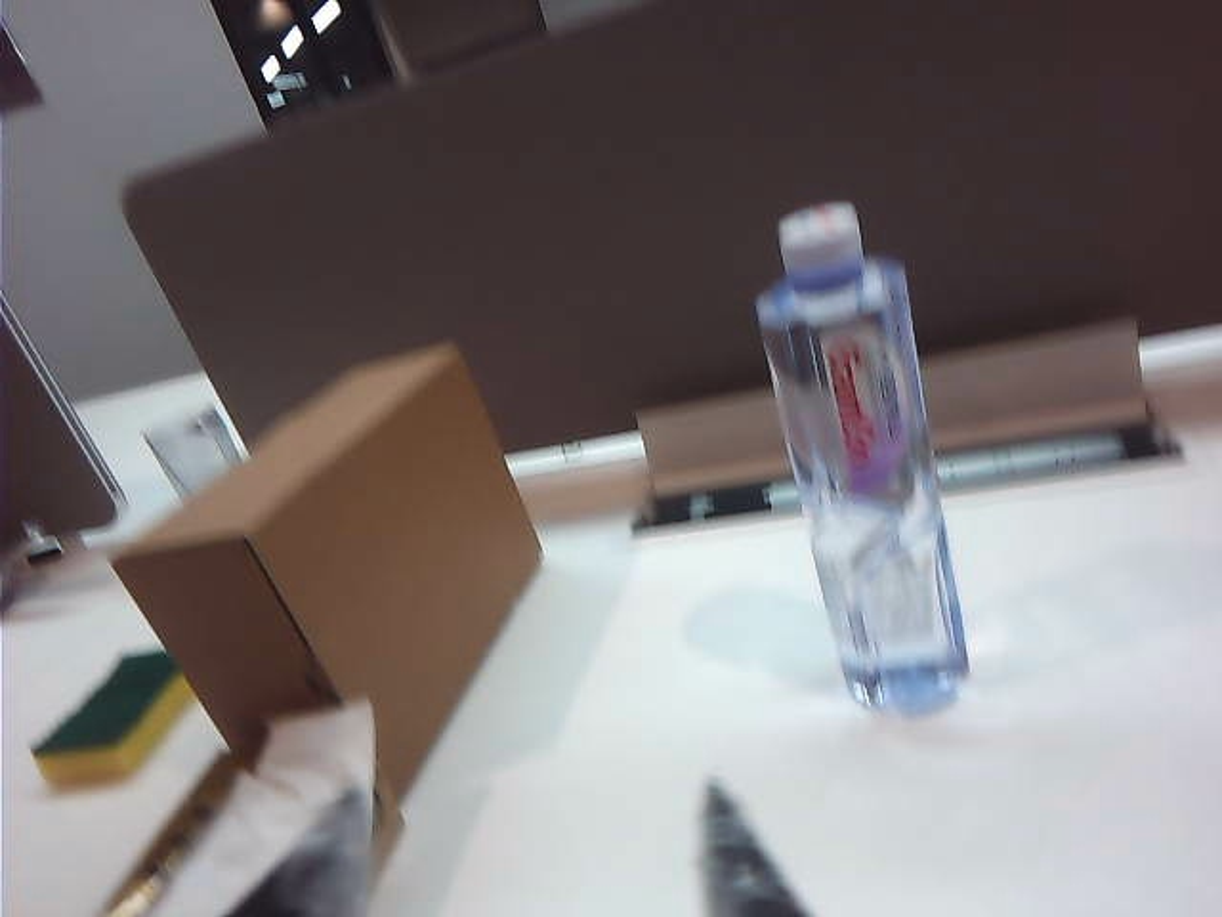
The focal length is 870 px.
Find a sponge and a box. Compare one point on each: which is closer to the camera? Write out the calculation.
Sponge: pixel (104, 740), depth ≈ 56.8 cm
Box: pixel (358, 562), depth ≈ 46.4 cm
Comparison: 46.4 < 56.8
Closer to the camera: box
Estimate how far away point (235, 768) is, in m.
0.438
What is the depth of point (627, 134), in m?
0.636
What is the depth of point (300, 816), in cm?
39.1
